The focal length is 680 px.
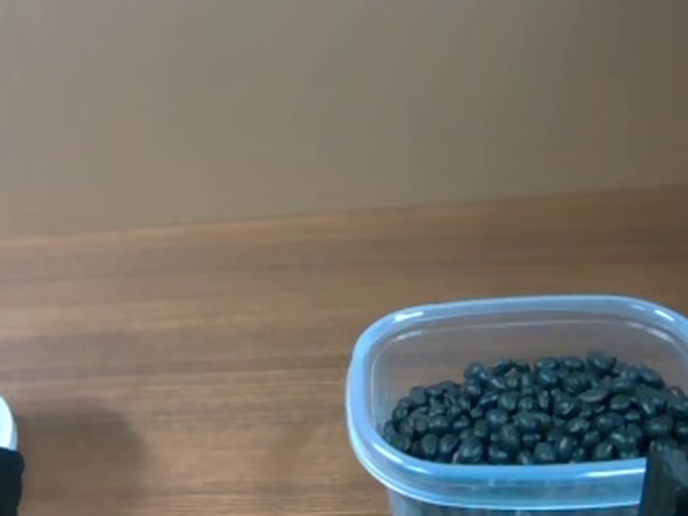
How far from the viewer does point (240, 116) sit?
1.933 feet

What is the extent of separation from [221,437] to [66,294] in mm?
231

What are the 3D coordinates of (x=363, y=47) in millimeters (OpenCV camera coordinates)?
(16, -176, 562)

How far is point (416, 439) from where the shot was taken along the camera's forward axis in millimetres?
303

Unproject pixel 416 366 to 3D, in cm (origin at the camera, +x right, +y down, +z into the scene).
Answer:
(3.6, 5.3, 34.2)

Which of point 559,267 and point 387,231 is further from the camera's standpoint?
point 387,231

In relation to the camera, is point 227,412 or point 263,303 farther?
point 263,303

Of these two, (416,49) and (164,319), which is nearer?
(164,319)

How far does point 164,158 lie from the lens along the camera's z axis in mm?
607

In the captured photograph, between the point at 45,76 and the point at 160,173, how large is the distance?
126 millimetres

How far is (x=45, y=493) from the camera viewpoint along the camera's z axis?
1.152 feet

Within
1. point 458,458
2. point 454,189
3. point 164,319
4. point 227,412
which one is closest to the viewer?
point 458,458

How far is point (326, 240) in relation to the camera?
585 millimetres

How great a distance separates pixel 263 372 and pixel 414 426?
14.9 centimetres

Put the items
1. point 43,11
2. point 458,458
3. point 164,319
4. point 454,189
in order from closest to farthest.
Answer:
point 458,458 → point 164,319 → point 43,11 → point 454,189

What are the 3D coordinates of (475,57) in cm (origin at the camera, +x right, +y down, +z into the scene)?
(11.0, -16.9, 56.7)

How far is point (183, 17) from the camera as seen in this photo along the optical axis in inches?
21.58

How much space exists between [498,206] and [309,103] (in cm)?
19.3

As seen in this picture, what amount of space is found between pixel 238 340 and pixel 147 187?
0.743ft

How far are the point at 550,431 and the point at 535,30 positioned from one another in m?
0.38

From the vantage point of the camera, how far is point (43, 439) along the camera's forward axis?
0.39 m

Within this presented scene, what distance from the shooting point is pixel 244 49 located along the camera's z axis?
0.56 meters

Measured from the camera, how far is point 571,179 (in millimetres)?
621
